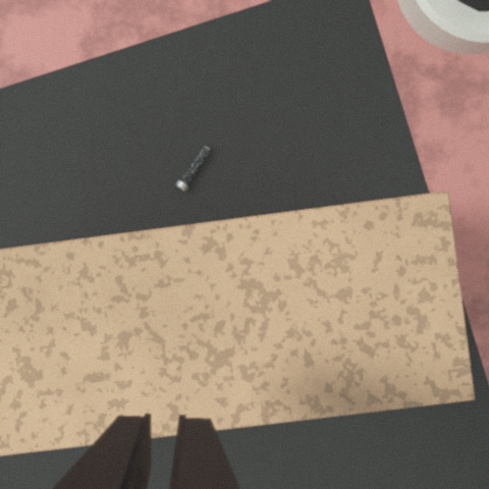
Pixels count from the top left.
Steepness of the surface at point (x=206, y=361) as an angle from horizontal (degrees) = 0
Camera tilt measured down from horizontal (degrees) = 86
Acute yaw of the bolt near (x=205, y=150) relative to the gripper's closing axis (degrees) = 57
